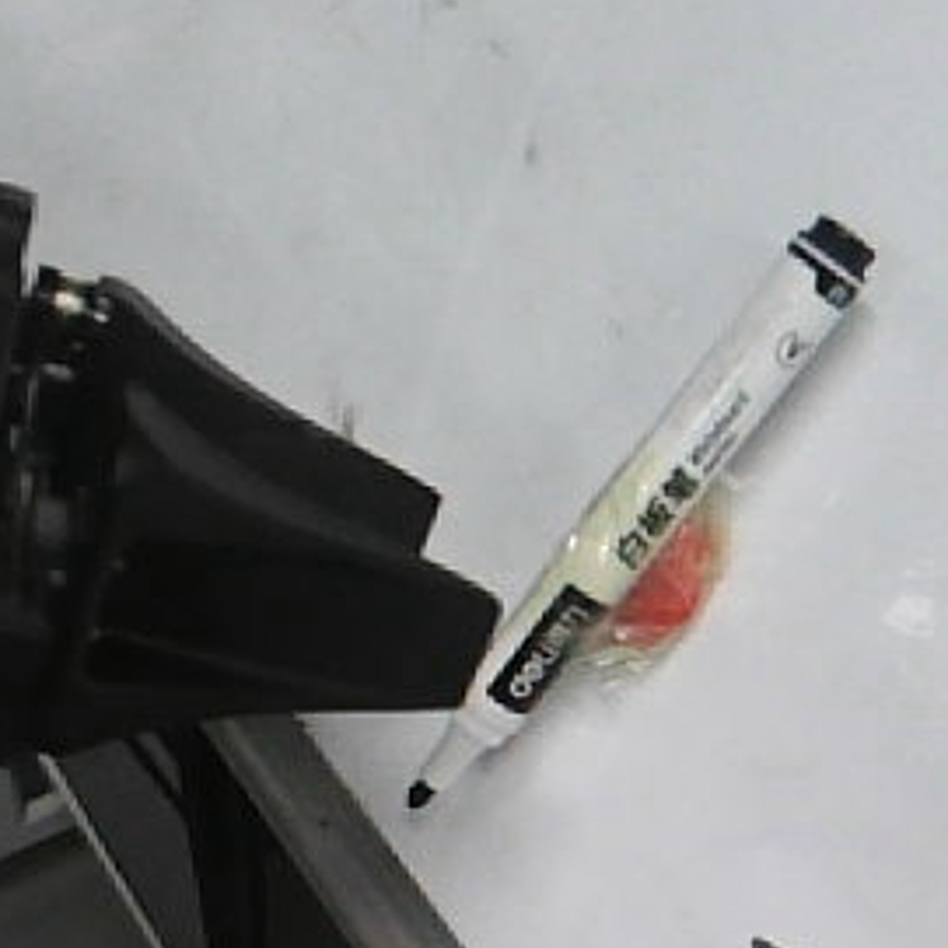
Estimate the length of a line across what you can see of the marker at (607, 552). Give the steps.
Physical size ~ 14.1 cm
Edges: (416, 805), (850, 234)
Size in pixels = sqrt((850 - 416)**2 + (805 - 234)**2) = 717 px
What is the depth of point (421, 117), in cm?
40.3
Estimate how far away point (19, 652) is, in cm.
23.1
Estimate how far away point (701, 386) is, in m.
0.313
